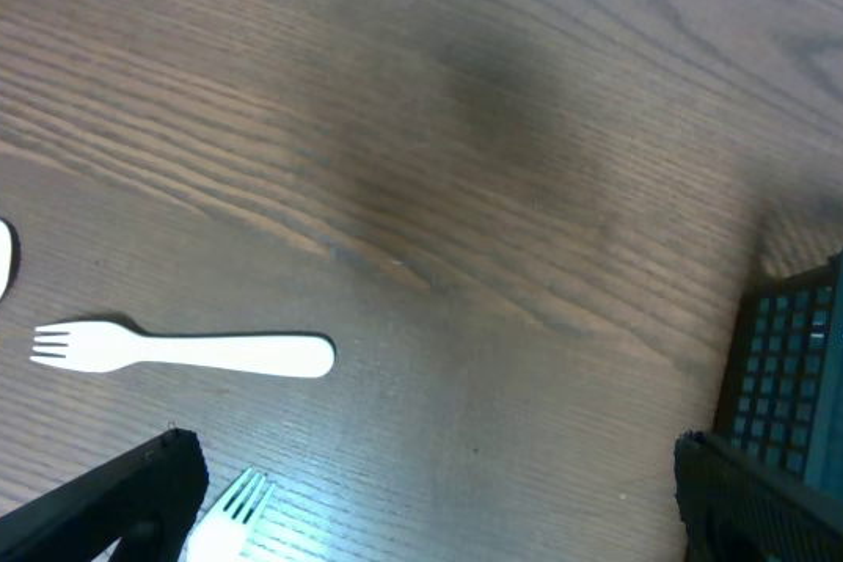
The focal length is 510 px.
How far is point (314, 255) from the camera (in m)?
0.299
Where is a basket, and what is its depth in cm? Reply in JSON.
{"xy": [826, 391], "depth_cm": 24.1}
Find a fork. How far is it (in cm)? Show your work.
Pixel: (93, 347)
Endpoints: (35, 345), (333, 352)
Size in the image = √((333 − 35)² + (352 − 345)²) = 298 px
Real size ≈ 16.0 cm
Distance from the camera = focal length × real size / size in the image = 510 × 16.0 / 298 = 27.4 cm
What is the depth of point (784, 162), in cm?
34.7
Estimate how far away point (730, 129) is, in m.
0.346
